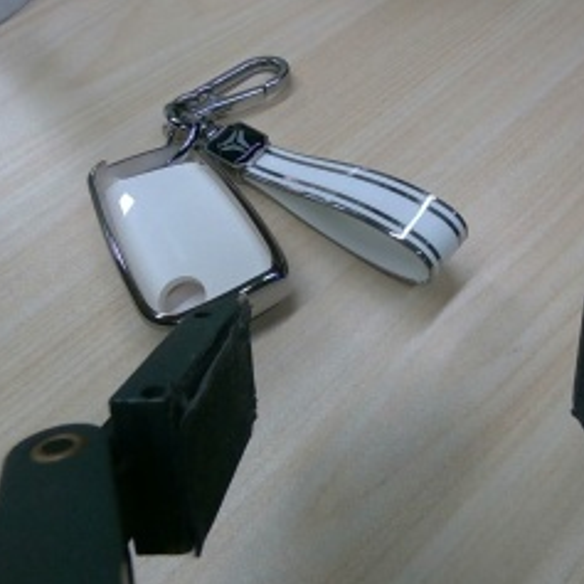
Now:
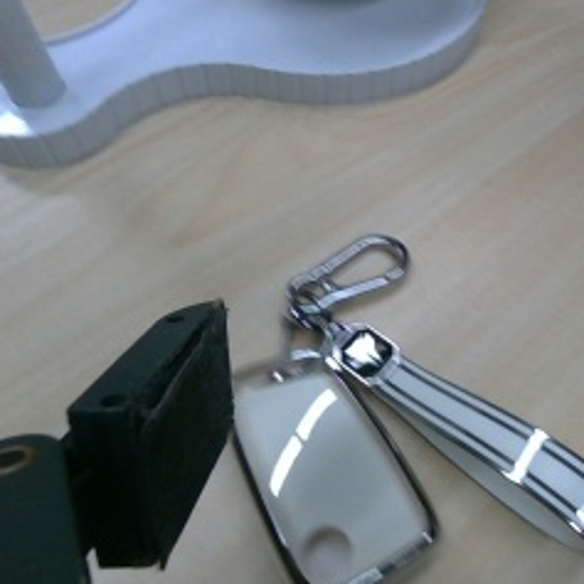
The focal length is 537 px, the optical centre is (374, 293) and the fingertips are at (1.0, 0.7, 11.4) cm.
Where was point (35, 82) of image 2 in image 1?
out of view
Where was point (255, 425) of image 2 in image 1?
[123, 202]
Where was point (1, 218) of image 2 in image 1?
out of view
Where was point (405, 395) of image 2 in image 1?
[269, 171]
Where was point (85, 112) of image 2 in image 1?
out of view
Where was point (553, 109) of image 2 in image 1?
out of view
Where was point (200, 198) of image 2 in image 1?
[99, 47]
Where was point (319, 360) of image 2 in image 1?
[190, 152]
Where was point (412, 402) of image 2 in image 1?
[275, 176]
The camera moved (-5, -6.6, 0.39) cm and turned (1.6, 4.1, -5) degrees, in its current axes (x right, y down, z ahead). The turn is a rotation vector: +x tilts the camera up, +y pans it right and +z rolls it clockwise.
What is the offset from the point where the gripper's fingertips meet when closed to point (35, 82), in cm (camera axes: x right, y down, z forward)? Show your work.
In image 1: out of view, so can't triangulate
Depth ≈ 19.7 cm
Right of the camera ≈ -12.6 cm
Down from the camera ≈ -7.8 cm
Offset = (right, down, depth) - fingertips = (-12.6, -7.8, 19.7) - (1.0, 0.7, 11.4) = (-13.6, -8.5, 8.3) cm
Is that point where the fingertips would close? no
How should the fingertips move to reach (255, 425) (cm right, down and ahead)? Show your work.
In image 1: (123, 202)
Lens distortion: small
Without the rotation = (123, 202) rotated by (-1.6, -4.1, 5) degrees = (85, 190)
Disparity in y = 190 - 425 = -235 px
Pixels from centre = 190 - 293 = -103 px
Depth = (focal length × move down - pixels from centre × move ahead) / disparity = (537 × (-6.6) - (-103) × 0.39) / (-235) = (-3544.2 - (-40.17)) / (-235) = -3504.03 / (-235) = 14.9 cm
Right of the camera = (x - centre x) × depth / focal length = (255 - 374) × 14.9 / 537 = -3.3 cm
Down from the camera = (y - centre y) × depth / focal length = (425 - 293) × 14.9 / 537 = 3.7 cm
Offset = (right, down, depth) - fingertips = (-3.3, 3.7, 14.9) - (1.0, 0.7, 11.4) = (-4.3, 3.0, 3.5) cm
Is that point where the fingertips would close? no
